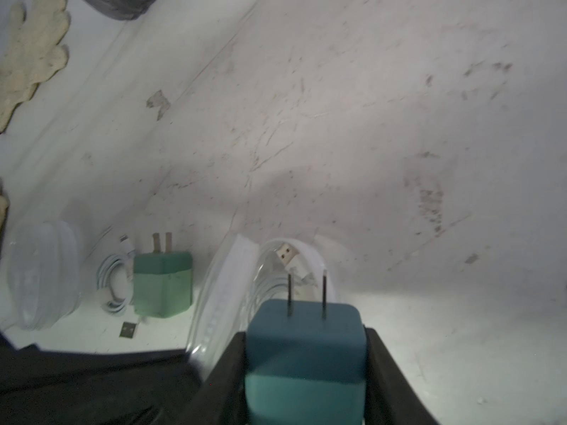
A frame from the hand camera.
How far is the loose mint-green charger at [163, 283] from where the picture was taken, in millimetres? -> 191
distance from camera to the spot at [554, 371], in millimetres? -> 107
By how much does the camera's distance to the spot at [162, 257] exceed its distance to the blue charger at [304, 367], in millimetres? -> 117
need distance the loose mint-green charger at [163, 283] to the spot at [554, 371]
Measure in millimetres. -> 239
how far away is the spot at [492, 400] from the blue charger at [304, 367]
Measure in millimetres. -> 118
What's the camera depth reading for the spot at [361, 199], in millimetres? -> 153
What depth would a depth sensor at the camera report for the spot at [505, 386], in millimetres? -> 115
